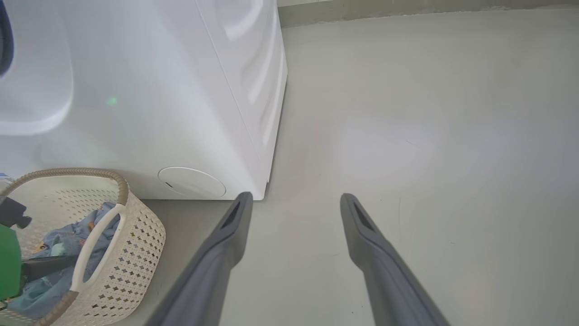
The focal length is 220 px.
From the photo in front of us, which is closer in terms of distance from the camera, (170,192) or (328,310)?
(328,310)

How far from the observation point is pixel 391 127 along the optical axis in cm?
46.3

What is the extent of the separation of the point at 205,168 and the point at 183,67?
15.7cm

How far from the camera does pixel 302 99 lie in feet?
1.854

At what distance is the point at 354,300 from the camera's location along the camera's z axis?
0.297 m

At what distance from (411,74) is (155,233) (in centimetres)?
65.4

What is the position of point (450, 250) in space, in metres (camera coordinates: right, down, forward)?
(0.232, 0.126, 0.312)

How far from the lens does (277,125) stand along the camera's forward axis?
1.585 ft

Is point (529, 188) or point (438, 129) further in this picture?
point (438, 129)

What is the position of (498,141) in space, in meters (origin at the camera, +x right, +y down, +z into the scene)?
(0.391, -0.037, 0.403)

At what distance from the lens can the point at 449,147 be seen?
1.355 ft

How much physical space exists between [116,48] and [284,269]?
0.325 meters

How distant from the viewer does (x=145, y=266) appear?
0.332m

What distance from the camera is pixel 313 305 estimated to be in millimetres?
301

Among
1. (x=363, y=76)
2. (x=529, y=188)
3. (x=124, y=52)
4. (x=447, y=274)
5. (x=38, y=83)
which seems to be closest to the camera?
(x=124, y=52)

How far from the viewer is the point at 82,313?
0.241m

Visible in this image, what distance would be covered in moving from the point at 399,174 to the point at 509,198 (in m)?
0.165

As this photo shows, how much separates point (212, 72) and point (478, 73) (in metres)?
0.625

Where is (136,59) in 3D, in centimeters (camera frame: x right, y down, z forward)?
(-12.2, -8.2, 17.9)

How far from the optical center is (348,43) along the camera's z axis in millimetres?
699

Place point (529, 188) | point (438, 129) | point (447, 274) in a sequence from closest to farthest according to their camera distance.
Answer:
point (447, 274)
point (529, 188)
point (438, 129)

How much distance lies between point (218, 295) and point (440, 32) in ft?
2.843

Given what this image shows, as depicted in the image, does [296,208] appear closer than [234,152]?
No
